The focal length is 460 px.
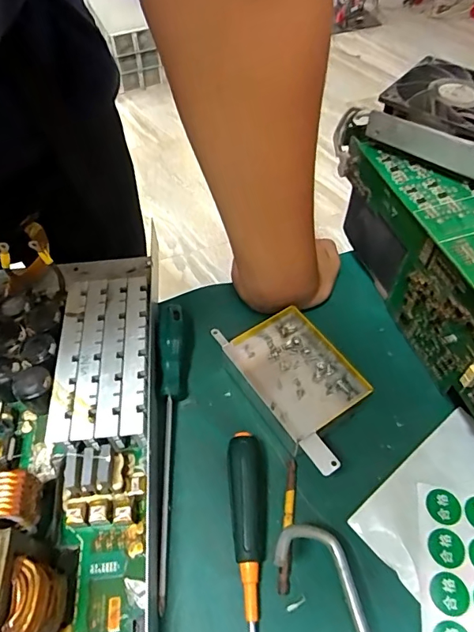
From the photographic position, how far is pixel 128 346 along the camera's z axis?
15.00 inches

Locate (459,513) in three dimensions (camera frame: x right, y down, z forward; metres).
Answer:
(0.157, 0.139, 0.328)

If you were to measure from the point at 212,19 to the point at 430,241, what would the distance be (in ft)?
0.70

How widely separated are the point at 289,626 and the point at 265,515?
2.66 inches

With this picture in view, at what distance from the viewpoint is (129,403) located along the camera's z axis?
1.152 feet

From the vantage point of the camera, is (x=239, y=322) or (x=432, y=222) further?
(x=239, y=322)

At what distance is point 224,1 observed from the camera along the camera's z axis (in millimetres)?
209

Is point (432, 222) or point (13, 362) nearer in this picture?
point (432, 222)

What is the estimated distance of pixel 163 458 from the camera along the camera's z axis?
1.155 feet

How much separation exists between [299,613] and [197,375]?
0.623ft

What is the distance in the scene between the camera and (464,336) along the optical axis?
33.3cm

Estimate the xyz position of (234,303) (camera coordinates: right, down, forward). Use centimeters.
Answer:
(-0.3, -1.2, 44.5)

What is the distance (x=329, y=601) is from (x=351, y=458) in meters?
0.10

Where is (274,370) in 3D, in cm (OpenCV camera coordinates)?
(3.2, 4.7, 40.1)

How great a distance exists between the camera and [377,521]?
32.9 centimetres

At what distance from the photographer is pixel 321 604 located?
30.2cm

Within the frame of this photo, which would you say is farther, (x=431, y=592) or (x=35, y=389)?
(x=35, y=389)

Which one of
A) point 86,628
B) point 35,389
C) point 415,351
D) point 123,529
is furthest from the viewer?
point 415,351

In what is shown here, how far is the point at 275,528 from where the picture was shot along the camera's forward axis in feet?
1.08

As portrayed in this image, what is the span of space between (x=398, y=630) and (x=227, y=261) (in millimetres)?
1244

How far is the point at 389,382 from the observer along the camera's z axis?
39.4 centimetres

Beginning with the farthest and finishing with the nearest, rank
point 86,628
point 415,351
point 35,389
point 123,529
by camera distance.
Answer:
point 415,351
point 35,389
point 123,529
point 86,628

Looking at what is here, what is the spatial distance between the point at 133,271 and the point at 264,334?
6.15 inches
